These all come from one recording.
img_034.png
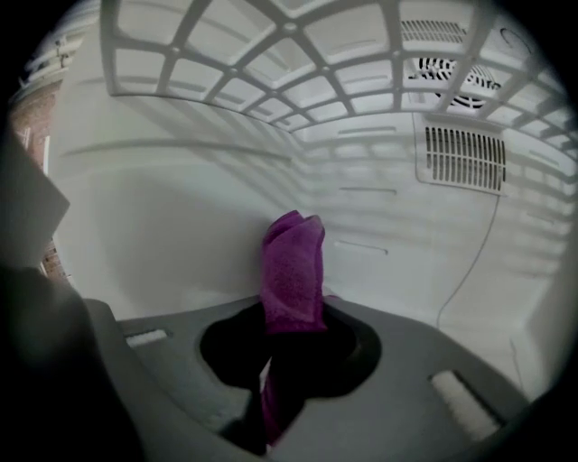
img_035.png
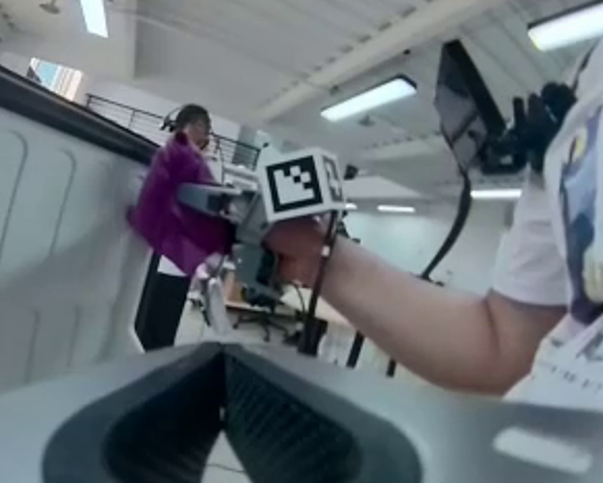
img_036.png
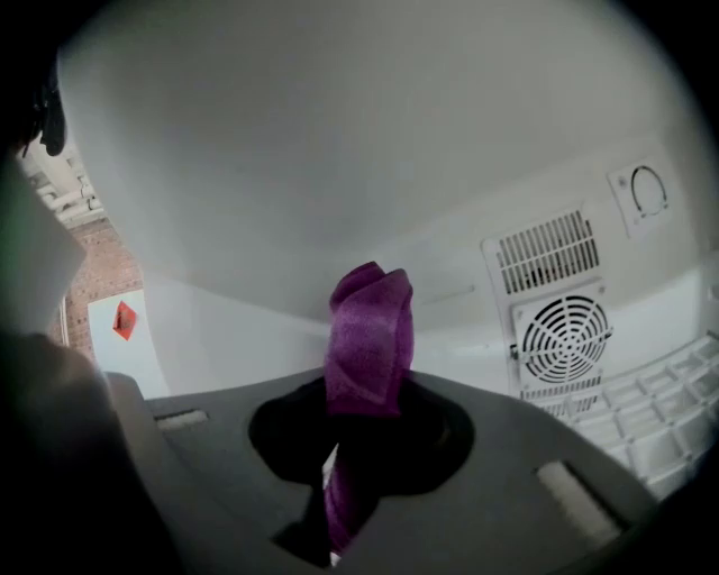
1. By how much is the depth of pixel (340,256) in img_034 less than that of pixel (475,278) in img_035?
524.6 cm
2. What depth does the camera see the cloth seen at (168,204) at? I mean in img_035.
34.4 cm
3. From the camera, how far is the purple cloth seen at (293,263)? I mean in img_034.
8.8 cm
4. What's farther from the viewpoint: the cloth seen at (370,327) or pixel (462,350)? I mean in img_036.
pixel (462,350)
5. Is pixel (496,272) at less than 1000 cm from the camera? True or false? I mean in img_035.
true
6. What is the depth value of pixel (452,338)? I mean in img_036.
15.8 cm
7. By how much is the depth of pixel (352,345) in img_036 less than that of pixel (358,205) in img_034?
5.2 cm
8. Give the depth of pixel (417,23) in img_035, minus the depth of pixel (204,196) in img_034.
169.7 cm
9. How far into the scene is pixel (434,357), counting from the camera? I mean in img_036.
17.2 cm
